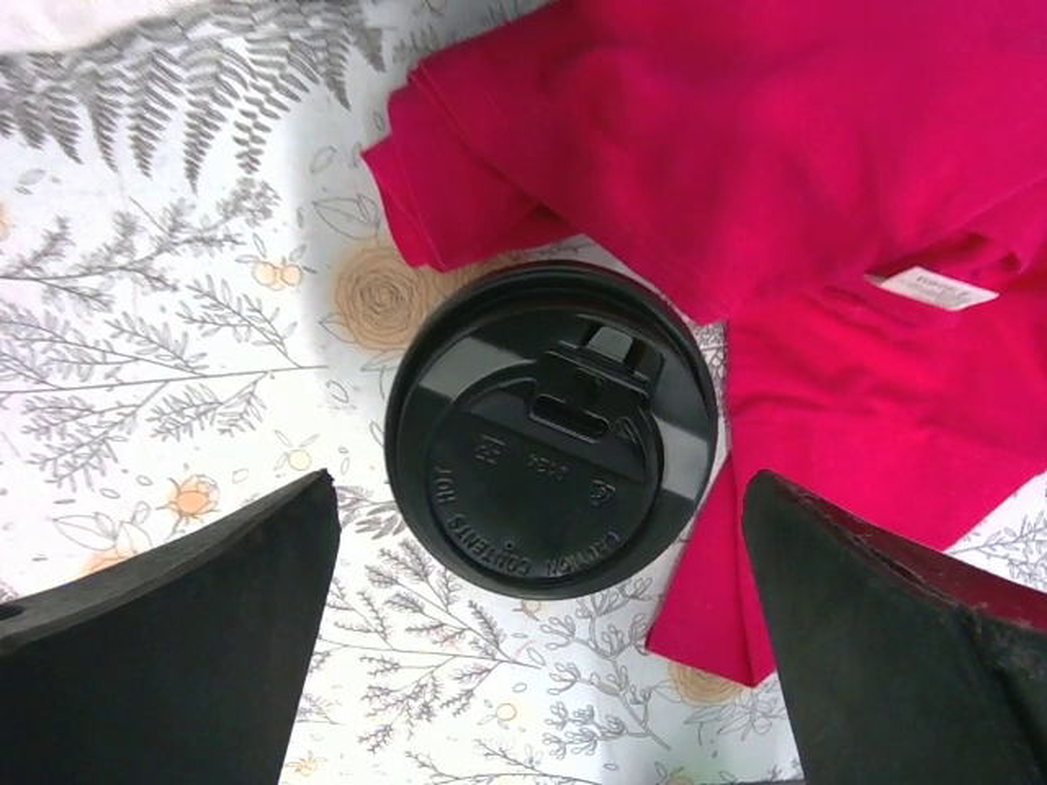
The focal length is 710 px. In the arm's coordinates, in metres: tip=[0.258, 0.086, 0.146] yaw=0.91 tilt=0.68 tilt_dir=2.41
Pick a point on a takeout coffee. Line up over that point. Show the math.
Takeout coffee: at (552, 429)
Spot straight below the gripper: (534, 452)
Offset right in the image ≈ 0.004 m
Offset up in the image ≈ 0.006 m
Image right, in the arm's axes = (cos(yaw), sin(yaw)) = (cos(0.91), sin(0.91)) = (0.614, 0.790)
Image up, in the arm's axes = (-sin(yaw), cos(yaw)) = (-0.790, 0.614)
Move = offset right × image right + offset up × image up = 0.004 × (0.614, 0.790) + 0.006 × (-0.790, 0.614) = (-0.002, 0.007) m
New position = tip + move = (0.258, 0.086) + (-0.002, 0.007) = (0.256, 0.093) m
Length of the move = √((-0.002)² + 0.007²) = 0.007 m
Lined up before moving (within 0.02 m)? 0.007 < 0.02, so yes
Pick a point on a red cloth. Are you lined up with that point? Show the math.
Red cloth: at (890, 180)
Spot straight below the gripper: (534, 452)
Offset right in the image ≈ 0.104 m
Offset up in the image ≈ 0.070 m
Image right, in the arm's axes = (cos(yaw), sin(yaw)) = (cos(0.91), sin(0.91)) = (0.614, 0.790)
Image up, in the arm's axes = (-sin(yaw), cos(yaw)) = (-0.790, 0.614)
Move = offset right × image right + offset up × image up = 0.104 × (0.614, 0.790) + 0.070 × (-0.790, 0.614) = (0.009, 0.125) m
New position = tip + move = (0.258, 0.086) + (0.009, 0.125) = (0.267, 0.211) m
Length of the move = √(0.009² + 0.125²) = 0.125 m
Lined up (within 0.02 m)? 0.125 ≥ 0.02, so no
